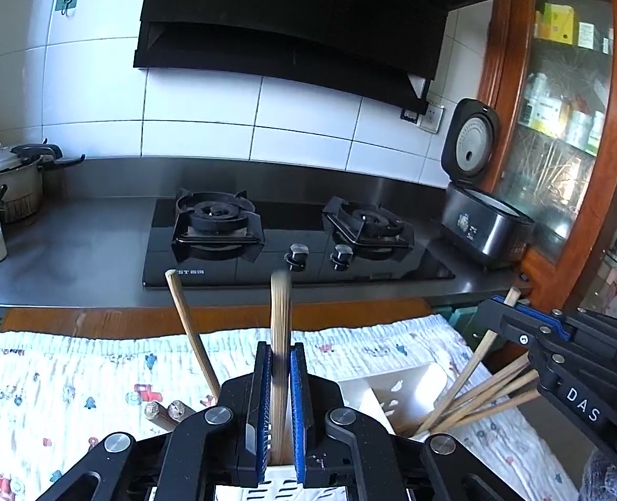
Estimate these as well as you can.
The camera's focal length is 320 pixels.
Estimate the camera's range to the surface at [346, 291].
Answer:
About 650 millimeters.
Estimate the camera's range to the surface at [482, 401].
Answer:
About 204 millimeters.
Estimate the camera's range to the surface at [139, 476].
Answer:
About 56 millimeters.
